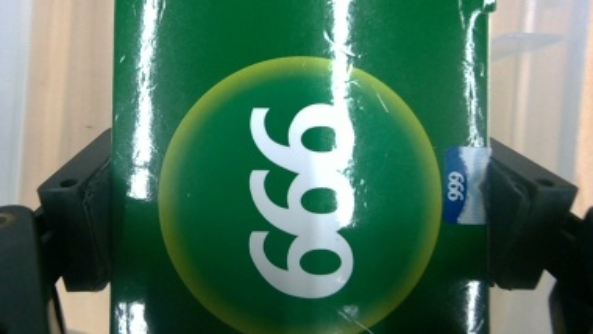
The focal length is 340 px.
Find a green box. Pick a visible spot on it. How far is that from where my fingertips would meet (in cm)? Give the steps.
Where the fingertips would meet: pixel (295, 152), depth ~ 11.2 cm
Green box: pixel (300, 136), depth ~ 7.3 cm
Ahead = object depth - fingertip depth = 7.3 - 11.2 = -3.9 cm
Right of the fingertips ~ -0.2 cm
Down from the fingertips ~ -0.4 cm
Distance = sqrt(ahead**2 + right**2 + down**2) = sqrt((-3.9)**2 + (-0.2)**2 + (-0.4)**2) = 3.9 cm
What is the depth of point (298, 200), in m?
0.073
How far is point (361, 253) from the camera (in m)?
0.074
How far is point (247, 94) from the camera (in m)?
0.073
